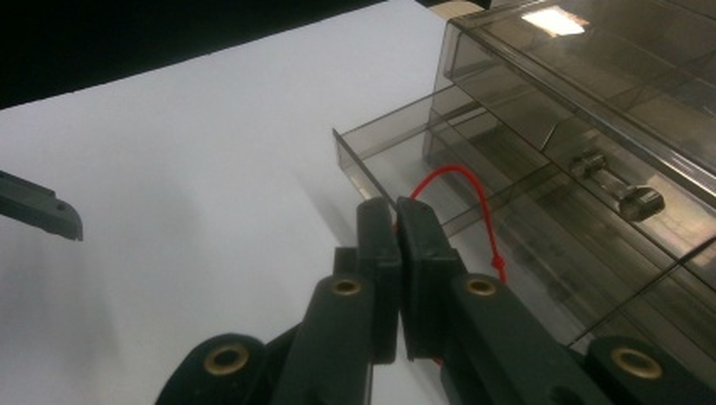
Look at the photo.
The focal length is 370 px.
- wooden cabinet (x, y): not visible
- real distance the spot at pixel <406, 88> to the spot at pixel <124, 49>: 0.288m
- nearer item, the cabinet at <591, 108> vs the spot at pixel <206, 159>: the cabinet at <591, 108>
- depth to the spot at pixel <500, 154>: 0.215m
